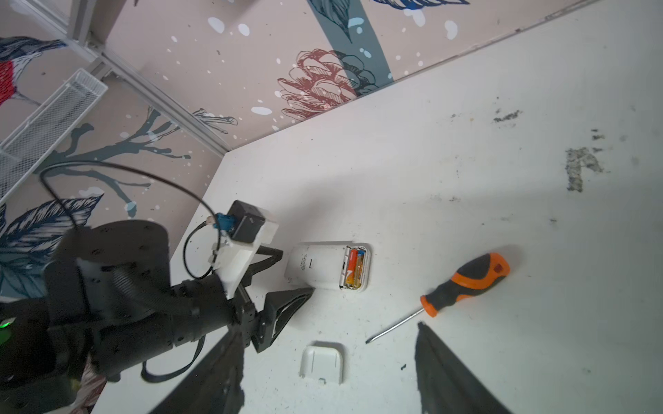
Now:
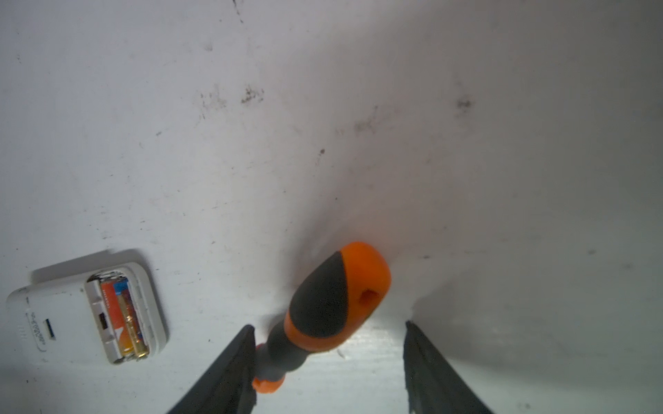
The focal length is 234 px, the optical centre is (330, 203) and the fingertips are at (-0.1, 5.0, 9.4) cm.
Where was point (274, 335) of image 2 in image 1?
[443, 284]
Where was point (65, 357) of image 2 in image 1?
[311, 278]
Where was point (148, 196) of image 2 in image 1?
[387, 224]
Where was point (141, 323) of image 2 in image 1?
[362, 272]
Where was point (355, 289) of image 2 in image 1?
[494, 263]
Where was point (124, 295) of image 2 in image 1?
[361, 257]
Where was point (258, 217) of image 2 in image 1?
[442, 242]
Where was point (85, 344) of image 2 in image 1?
[329, 272]
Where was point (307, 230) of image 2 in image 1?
[467, 253]
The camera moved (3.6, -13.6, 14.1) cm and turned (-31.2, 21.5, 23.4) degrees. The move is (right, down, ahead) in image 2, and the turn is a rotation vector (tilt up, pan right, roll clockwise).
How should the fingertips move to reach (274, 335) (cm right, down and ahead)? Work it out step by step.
In image 1: (443, 284)
Lens distortion: small
With the camera's turn undone = (443, 284) rotated by (31.2, -21.5, -23.4) degrees = (343, 124)
Disparity in y = 124 - 335 = -211 px
Pixels from centre = 124 - 203 = -79 px
Depth = (focal length * move down - pixels from centre * move ahead) / disparity = (234 * (-13.6) - (-79) * 14.1) / (-211) = (-3182.4 - (-1113.9)) / (-211) = -2068.5 / (-211) = 9.8 cm
Right of the camera ≈ -2.4 cm
Down from the camera ≈ 5.2 cm
From the fingertips = (right, down, depth) - fingertips = (-2.4, 5.2, 9.8) - (-0.1, 5.0, 9.4) = (-2.3, 0.2, 0.4) cm
Between the fingers? maybe
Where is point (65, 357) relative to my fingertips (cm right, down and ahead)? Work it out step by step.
In image 1: (311, 278)
Lens distortion: small
With the camera's turn undone = (311, 278) rotated by (31.2, -21.5, -23.4) degrees = (225, 171)
Disparity in y = 171 - 357 = -186 px
Pixels from centre = 171 - 203 = -32 px
Depth = (focal length * move down - pixels from centre * move ahead) / disparity = (234 * (-13.6) - (-32) * 14.1) / (-186) = (-3182.4 - (-451.2)) / (-186) = -2731.2 / (-186) = 14.7 cm
Right of the camera ≈ -16.8 cm
Down from the camera ≈ 9.2 cm
From the fingertips = (right, down, depth) - fingertips = (-16.8, 9.2, 14.7) - (-0.1, 5.0, 9.4) = (-16.7, 4.2, 5.3) cm
Between the fingers? no
